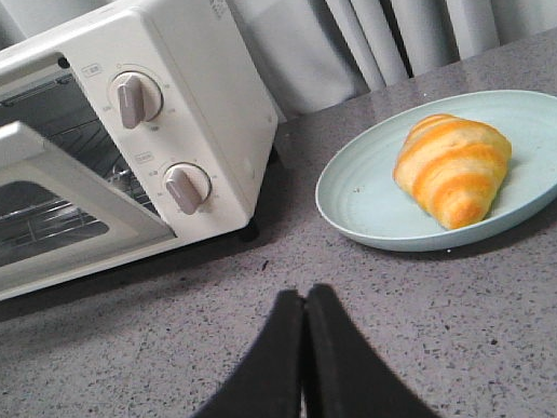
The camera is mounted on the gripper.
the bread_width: 8 cm
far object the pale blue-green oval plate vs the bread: the pale blue-green oval plate
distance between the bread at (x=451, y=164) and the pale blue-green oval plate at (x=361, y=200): 10 cm
